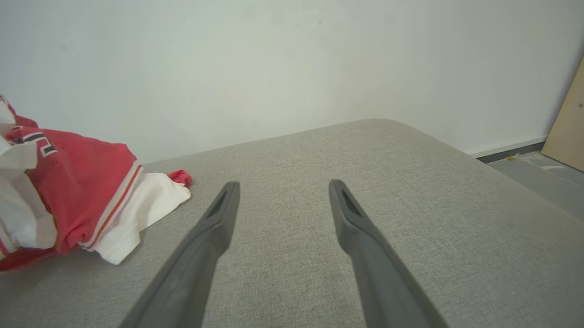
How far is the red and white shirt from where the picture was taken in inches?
around 9 inches
